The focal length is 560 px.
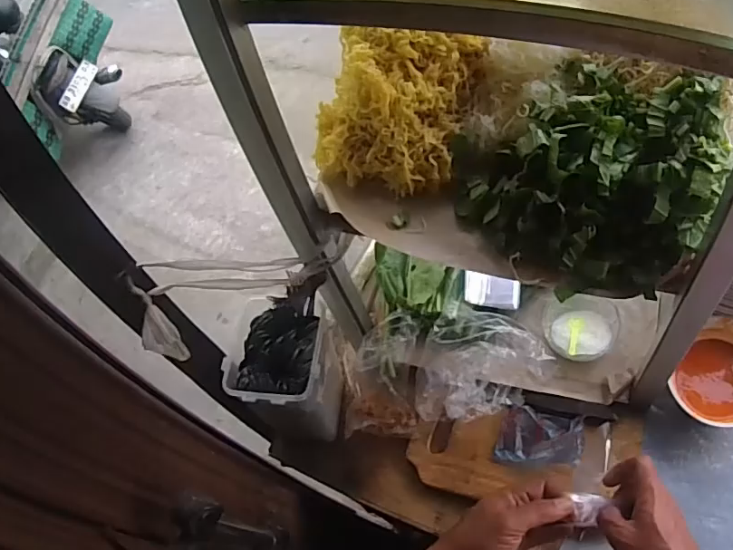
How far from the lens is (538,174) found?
1.433 ft

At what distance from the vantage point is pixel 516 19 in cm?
28.5

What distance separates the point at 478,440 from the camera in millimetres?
651

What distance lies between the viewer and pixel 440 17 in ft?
1.000

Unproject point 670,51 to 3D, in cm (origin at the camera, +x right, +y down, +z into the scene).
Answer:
(15.9, -12.3, 25.2)

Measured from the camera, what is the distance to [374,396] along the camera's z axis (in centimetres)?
71.3

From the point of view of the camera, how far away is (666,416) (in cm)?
62.5

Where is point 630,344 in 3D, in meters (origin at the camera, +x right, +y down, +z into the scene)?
(0.330, 0.092, 0.645)

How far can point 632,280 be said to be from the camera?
0.410 meters

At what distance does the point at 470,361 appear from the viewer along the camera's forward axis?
654 mm

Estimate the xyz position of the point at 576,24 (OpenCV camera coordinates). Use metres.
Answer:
(0.111, -0.141, 0.272)

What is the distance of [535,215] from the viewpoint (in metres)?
0.438

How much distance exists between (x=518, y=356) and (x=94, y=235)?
503 mm
